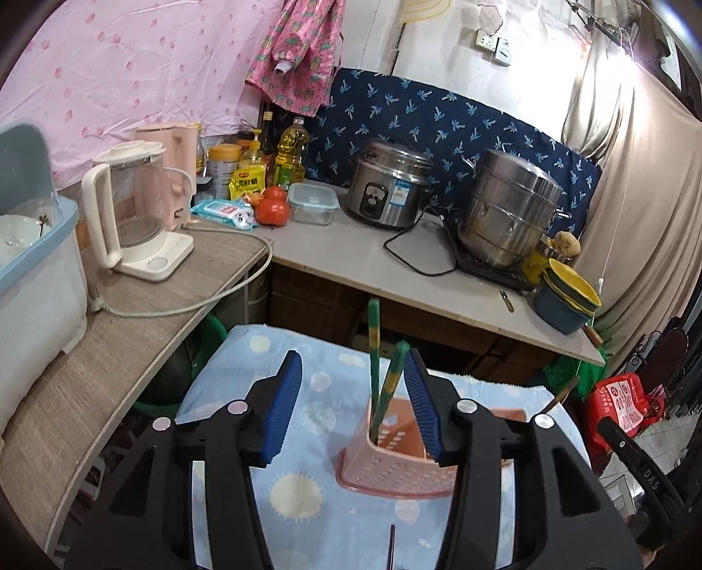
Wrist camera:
| point (416,372) depth from viewpoint (inches) | 4 |
| point (333,308) depth from viewpoint (inches) | 30 |
| point (285,221) depth from viewpoint (inches) | 27 |
| point (472,334) depth from viewpoint (inches) | 28 |
| point (147,216) depth from viewpoint (inches) | 15 |
| point (263,487) depth from viewpoint (inches) | 9 |
